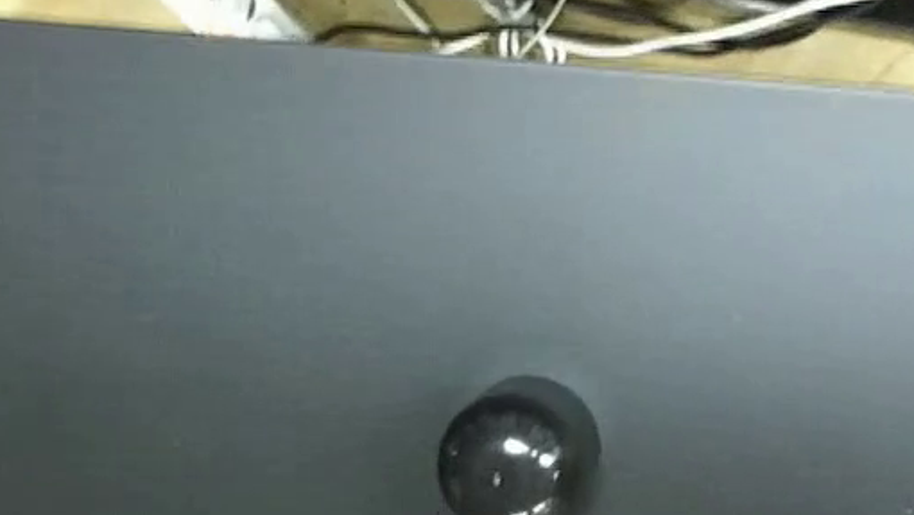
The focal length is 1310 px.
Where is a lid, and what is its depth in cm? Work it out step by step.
Location: (520, 460)
Edge pixels: (438, 457), (599, 457)
Size in the image = 599 - 438 = 161 px
Real size: about 5.7 cm
Depth = focal length * real size / size in the image = 1310 * 5.7 / 161 = 46.4 cm
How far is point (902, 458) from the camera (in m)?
0.476
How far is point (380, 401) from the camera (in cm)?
50.1
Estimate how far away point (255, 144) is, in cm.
48.5
